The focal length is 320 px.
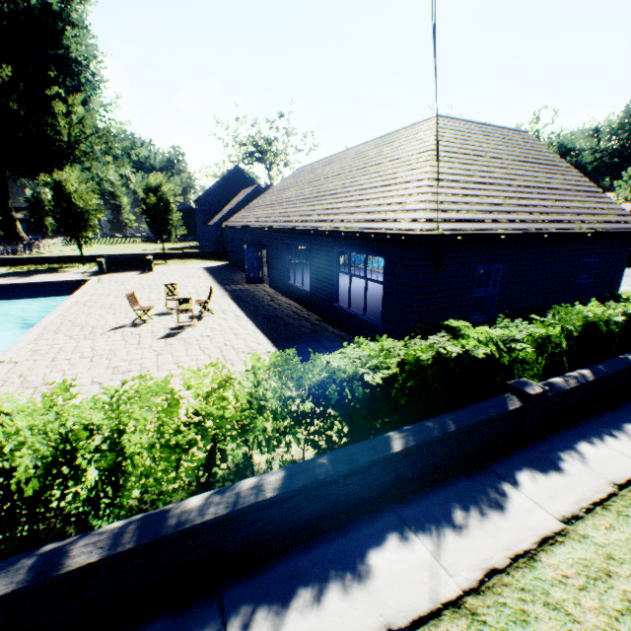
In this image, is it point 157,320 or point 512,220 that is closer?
point 512,220

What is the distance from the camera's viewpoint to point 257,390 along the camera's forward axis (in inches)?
152

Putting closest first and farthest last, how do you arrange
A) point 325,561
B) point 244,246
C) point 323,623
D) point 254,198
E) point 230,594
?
point 323,623 → point 230,594 → point 325,561 → point 244,246 → point 254,198

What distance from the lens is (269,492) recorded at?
139 inches

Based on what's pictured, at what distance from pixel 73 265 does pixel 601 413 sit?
115 ft

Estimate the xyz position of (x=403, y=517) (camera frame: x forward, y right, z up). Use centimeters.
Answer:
(402, 112, -257)

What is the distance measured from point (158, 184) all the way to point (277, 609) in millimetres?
32293

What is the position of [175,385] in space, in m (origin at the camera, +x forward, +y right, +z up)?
(7.46, -3.30, -1.64)

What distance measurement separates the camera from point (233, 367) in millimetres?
8383

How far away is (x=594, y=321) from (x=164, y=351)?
35.5ft

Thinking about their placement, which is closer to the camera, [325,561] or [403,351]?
[325,561]

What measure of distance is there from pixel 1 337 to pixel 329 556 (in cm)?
2169

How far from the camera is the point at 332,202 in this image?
12.7 metres

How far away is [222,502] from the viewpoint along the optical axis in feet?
11.1

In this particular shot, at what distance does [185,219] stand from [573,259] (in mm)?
64463

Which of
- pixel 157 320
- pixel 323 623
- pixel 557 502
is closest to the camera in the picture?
pixel 323 623

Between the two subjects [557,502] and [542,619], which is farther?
[557,502]

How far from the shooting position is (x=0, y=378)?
25.5ft

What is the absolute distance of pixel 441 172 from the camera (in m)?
9.32

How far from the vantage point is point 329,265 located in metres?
11.5

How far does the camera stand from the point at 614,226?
10.6 meters

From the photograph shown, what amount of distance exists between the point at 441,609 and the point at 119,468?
3553 millimetres

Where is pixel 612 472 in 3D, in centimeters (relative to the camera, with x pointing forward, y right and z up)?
(475, 448, -237)
